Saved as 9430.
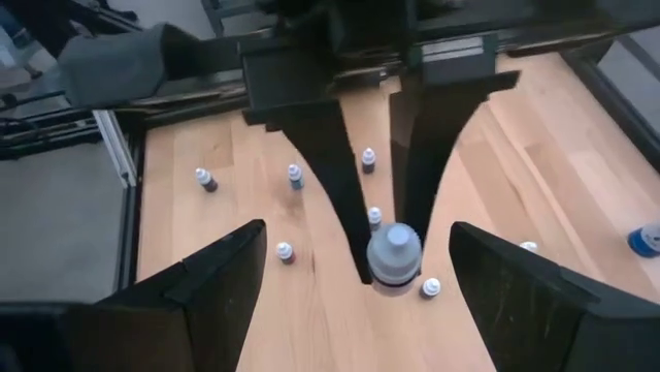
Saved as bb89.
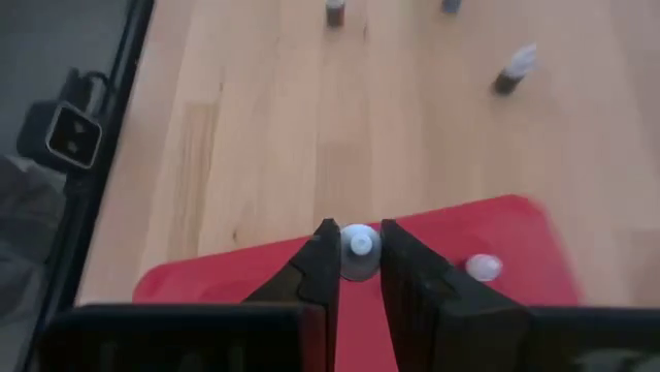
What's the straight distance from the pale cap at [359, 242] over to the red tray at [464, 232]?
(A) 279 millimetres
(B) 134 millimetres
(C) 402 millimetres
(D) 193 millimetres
(D) 193 millimetres
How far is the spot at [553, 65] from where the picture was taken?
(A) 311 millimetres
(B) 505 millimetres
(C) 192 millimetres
(A) 311 millimetres
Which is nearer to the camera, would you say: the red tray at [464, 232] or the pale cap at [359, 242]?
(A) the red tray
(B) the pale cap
(B) the pale cap
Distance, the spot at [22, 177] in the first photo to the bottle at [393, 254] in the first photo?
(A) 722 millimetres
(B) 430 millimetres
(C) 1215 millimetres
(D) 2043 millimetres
(D) 2043 millimetres
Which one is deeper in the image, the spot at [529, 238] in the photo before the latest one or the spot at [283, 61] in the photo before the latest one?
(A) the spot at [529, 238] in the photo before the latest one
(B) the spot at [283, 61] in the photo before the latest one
(A) the spot at [529, 238] in the photo before the latest one
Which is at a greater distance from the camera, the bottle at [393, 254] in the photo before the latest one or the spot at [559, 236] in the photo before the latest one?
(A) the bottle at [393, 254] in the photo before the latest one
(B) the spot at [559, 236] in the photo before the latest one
(B) the spot at [559, 236] in the photo before the latest one
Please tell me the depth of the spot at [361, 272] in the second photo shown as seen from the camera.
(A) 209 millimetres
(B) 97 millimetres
(B) 97 millimetres
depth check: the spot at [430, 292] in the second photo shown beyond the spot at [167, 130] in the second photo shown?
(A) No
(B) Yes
(A) No
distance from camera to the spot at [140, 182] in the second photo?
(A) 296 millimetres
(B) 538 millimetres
(A) 296 millimetres
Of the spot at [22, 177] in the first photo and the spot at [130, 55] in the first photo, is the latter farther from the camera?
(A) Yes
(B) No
(B) No
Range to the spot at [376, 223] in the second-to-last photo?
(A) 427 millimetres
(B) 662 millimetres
(A) 427 millimetres
